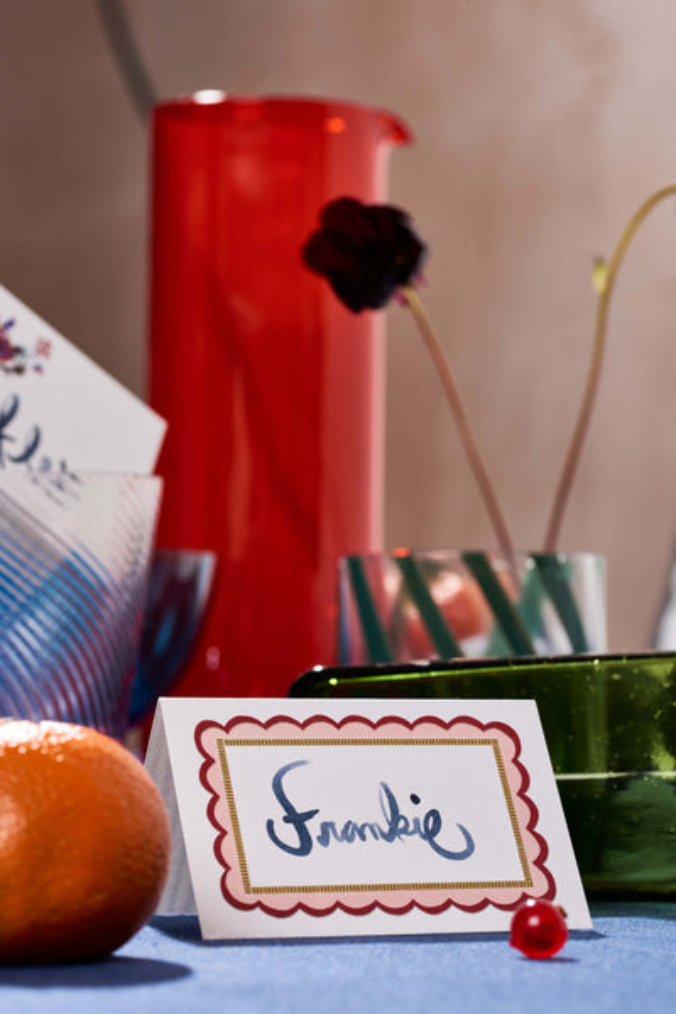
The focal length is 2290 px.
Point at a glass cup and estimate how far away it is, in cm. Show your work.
Position in the image: (470, 604)
Opposite edges: (342, 607), (605, 600)
Span in the image = √((605 − 342)² + (607 − 600)²) = 263 px
Actual span ≈ 8.0 cm
Depth = focal length × actual span / span in the image = 2290 × 8.0 / 263 = 69.7 cm
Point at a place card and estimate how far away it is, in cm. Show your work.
Position in the image: (359, 817)
Opposite edges: (166, 803), (565, 827)
Span in the image = √((565 − 166)² + (827 − 803)²) = 400 px
Actual span ≈ 9.1 cm
Depth = focal length × actual span / span in the image = 2290 × 9.1 / 400 = 52.1 cm
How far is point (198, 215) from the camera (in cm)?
82.7
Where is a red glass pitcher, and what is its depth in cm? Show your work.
Position in the image: (266, 376)
Opposite edges: (256, 97), (271, 695)
Span in the image = √((271 − 256)² + (695 − 97)²) = 598 px
Actual span ≈ 21.5 cm
Depth = focal length × actual span / span in the image = 2290 × 21.5 / 598 = 82.3 cm
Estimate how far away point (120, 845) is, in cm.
47.1
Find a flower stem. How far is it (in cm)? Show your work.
Position in the image: (462, 418)
Opposite edges: (411, 286), (512, 556)
Span in the image = √((512 − 411)² + (556 − 286)²) = 288 px
Actual span ≈ 10.1 cm
Depth = focal length × actual span / span in the image = 2290 × 10.1 / 288 = 80.3 cm
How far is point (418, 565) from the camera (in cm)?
69.8
